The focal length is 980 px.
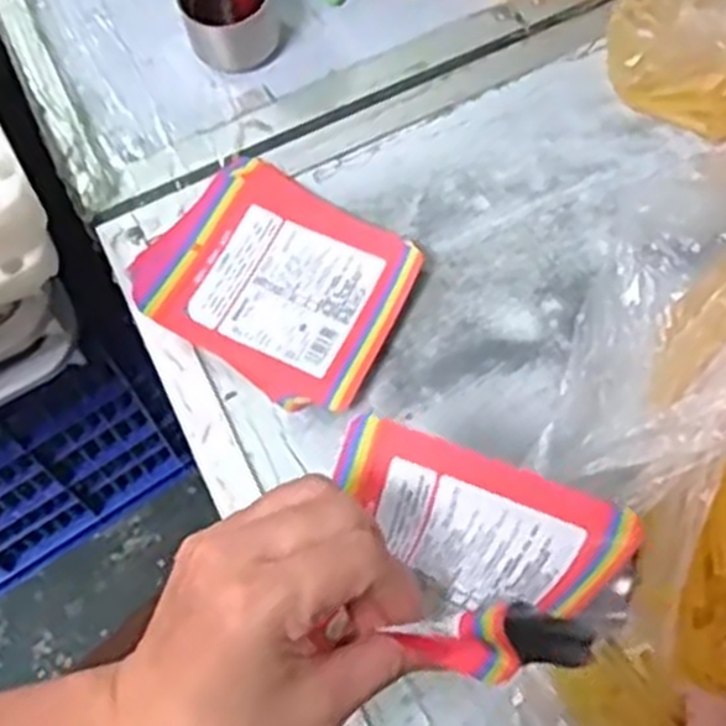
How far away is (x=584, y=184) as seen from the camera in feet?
2.004

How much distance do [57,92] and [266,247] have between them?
200 millimetres

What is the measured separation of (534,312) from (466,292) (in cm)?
4.2

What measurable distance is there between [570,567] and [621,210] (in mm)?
299

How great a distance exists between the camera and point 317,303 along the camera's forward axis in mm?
573

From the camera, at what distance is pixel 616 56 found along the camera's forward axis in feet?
2.041

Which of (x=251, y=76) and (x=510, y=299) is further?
(x=251, y=76)

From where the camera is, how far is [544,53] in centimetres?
64.9

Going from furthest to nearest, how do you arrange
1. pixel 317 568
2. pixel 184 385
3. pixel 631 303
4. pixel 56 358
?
pixel 56 358 > pixel 184 385 > pixel 631 303 > pixel 317 568

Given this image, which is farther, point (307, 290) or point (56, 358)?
point (56, 358)

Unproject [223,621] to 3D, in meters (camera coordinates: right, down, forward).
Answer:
(-0.046, 0.085, 0.331)

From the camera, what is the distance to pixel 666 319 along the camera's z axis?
0.510m

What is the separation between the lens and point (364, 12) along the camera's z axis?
0.669 m

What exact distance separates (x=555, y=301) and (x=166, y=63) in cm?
30.8

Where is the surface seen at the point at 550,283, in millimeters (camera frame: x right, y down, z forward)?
(113, -48, 588)

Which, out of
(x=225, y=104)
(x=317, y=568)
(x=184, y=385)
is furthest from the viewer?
(x=225, y=104)

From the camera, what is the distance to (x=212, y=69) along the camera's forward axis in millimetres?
652

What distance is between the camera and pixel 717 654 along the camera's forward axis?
0.470m

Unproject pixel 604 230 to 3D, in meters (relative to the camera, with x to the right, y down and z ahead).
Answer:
(0.148, -0.081, 0.599)

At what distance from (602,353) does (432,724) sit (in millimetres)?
204

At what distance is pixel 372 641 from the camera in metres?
0.367

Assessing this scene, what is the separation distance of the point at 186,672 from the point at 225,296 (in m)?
0.278

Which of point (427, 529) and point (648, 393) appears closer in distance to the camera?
point (427, 529)
